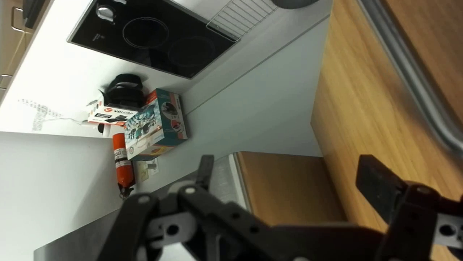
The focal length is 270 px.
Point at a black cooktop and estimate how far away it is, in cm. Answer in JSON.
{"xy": [151, 40], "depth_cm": 90.6}
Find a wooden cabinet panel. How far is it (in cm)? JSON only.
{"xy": [289, 185], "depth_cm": 36.4}
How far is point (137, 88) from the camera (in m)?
1.14
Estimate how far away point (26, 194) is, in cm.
125.8
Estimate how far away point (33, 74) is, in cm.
93.3
